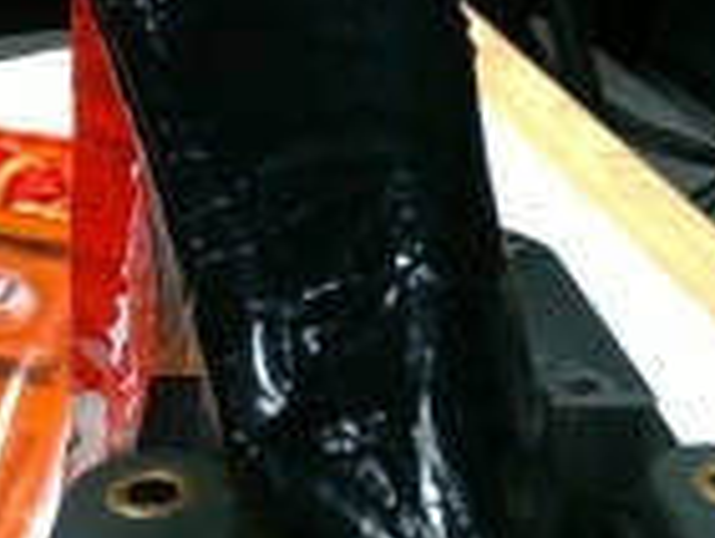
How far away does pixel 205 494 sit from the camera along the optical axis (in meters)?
0.07

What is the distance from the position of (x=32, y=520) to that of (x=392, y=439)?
362 mm

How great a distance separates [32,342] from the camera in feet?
1.44

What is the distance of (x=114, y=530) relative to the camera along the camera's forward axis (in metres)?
0.07

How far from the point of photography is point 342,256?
7.3 centimetres

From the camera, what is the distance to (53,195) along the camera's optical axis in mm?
511

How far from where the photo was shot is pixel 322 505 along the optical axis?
0.208 ft

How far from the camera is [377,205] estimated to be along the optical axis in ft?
0.25

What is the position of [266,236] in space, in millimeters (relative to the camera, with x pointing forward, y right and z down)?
(74, -6, -2)

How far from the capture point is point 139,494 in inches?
2.94

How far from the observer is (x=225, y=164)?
7.7cm

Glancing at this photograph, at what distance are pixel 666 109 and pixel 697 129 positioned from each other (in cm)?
6.0

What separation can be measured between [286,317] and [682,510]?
0.091 feet

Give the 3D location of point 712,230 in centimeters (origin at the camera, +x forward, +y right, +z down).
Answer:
(61.0, 19.0, -2.1)

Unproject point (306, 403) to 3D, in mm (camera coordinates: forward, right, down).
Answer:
(67, -3, 8)
